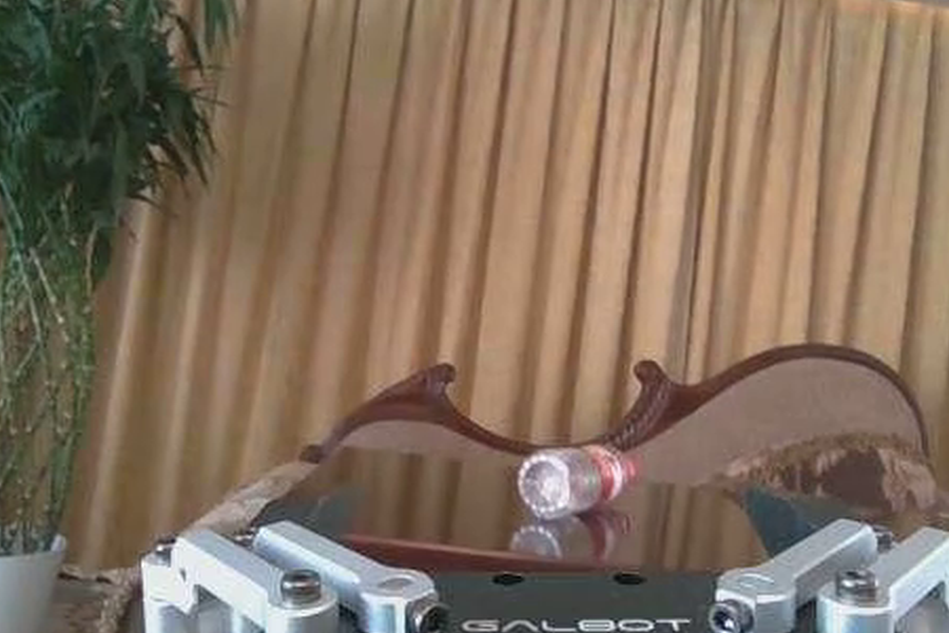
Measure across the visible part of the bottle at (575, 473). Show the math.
Physical size ≈ 5.8 cm
Opposite edges: (573, 449), (580, 511)
Apparent size = √((580 - 573)² + (511 - 449)²) = 62 px
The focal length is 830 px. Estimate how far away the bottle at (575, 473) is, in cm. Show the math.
Depth = focal length × physical size / apparent size = 830 × 5.8 / 62 = 77.6 cm
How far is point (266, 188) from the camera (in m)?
2.757
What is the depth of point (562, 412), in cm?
279.4
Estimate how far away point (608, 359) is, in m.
2.774
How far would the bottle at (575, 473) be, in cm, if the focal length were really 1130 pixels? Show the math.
Depth = focal length × physical size / apparent size = 1130 × 5.8 / 62 = 105.7 cm
